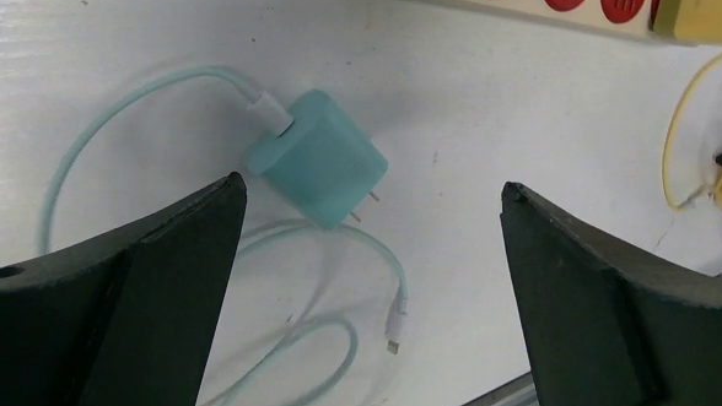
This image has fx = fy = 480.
Suppose each object is pasted where the other one was. Is the yellow plug at (694, 14) now to the left or right of the teal plug at (323, 163)?
left
If the image is read out row by row starting from the top, is the teal plug at (323, 163) reached after the yellow plug at (694, 14)?
yes
Which way could the yellow plug at (694, 14) slide in the image and risk hitting the teal plug at (323, 163), left or right?
left
